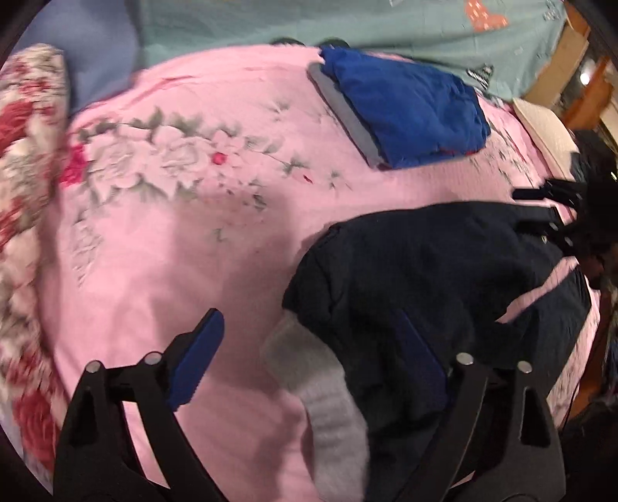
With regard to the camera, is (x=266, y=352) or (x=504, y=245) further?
(x=504, y=245)

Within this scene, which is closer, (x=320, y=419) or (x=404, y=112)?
(x=320, y=419)

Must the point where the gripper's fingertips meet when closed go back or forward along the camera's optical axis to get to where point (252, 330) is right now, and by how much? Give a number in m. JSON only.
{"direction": "forward", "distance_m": 0.029}

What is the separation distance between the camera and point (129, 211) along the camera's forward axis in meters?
0.17

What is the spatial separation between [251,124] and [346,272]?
18.9cm

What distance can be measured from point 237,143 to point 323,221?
0.388 ft

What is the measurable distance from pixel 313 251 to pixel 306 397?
97mm

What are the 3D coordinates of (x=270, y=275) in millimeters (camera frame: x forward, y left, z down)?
(178, 28, 22)

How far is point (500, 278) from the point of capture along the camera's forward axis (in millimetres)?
204

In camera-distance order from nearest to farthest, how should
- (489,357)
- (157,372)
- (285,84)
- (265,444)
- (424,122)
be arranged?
(157,372)
(265,444)
(489,357)
(424,122)
(285,84)

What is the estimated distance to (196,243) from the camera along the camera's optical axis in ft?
0.57

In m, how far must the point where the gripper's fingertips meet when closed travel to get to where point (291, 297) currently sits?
0.02

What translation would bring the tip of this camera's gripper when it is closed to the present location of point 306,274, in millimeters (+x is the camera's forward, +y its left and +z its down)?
(21, 1, -17)

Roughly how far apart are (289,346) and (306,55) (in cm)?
38.4

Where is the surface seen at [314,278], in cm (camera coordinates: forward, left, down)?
(14.8, -0.4, 2.0)

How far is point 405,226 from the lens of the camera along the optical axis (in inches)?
7.82

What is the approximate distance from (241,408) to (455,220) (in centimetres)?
27.0

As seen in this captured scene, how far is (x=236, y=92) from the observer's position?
244 millimetres

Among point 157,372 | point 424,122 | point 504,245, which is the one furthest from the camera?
point 504,245

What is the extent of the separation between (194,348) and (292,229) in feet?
0.44

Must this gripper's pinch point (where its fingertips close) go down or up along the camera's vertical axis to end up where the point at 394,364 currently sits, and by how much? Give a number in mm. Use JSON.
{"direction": "down", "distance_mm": 45}

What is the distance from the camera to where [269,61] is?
0.26m

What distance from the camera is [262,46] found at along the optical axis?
0.26m

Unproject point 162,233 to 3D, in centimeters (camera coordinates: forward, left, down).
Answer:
(17.0, 12.0, -1.1)

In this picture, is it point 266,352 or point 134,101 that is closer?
point 266,352

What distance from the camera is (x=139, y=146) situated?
190 mm

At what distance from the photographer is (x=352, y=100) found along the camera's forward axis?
23.3 centimetres
